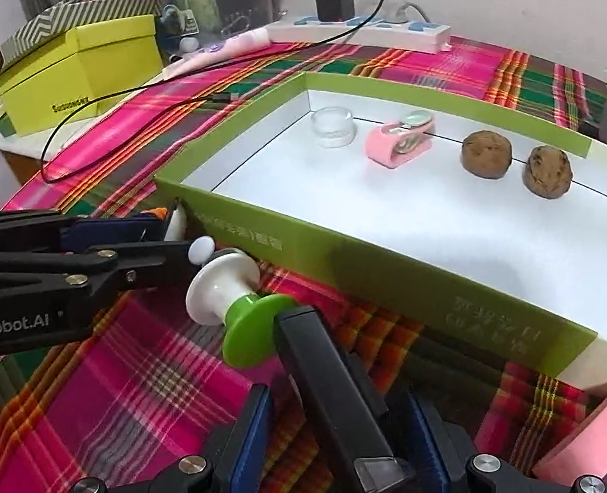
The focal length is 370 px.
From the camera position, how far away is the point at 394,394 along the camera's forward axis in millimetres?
119

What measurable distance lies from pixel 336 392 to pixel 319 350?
1.5 centimetres

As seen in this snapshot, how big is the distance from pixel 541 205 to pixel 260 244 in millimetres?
152

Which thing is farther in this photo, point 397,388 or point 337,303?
point 337,303

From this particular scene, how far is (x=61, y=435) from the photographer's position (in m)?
0.125

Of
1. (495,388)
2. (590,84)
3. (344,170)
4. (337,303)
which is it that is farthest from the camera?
(590,84)

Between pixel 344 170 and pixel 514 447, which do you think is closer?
pixel 514 447

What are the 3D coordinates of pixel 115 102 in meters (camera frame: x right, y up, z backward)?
(-0.248, 0.197, -0.416)

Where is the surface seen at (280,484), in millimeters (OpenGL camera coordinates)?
(-9, -78, -104)

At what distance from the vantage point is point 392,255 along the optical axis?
119 millimetres

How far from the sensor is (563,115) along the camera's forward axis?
253mm

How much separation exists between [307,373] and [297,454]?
0.108 ft

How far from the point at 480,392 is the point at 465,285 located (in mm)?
41

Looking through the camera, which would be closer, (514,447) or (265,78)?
(514,447)

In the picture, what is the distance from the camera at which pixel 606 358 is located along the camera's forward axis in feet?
0.281

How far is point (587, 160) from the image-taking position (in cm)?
17.0

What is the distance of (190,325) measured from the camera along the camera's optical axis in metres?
0.156

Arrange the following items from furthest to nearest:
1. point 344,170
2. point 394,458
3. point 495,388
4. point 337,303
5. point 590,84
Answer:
1. point 590,84
2. point 344,170
3. point 337,303
4. point 495,388
5. point 394,458

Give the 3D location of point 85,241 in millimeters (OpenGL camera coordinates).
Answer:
(-108, 6, -160)

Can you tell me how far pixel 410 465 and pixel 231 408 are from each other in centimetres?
7.1

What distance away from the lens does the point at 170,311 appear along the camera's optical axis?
0.535 ft

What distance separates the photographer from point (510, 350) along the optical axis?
0.374ft
